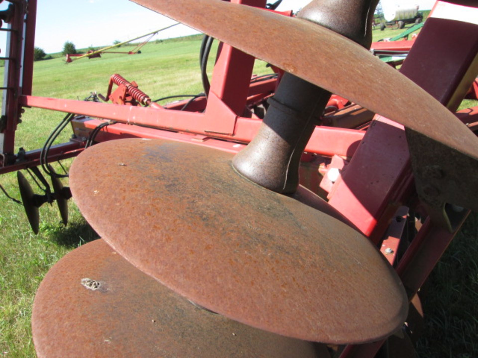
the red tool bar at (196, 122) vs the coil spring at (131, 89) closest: the red tool bar
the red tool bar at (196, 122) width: 0.08 m
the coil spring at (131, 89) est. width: 0.06 m
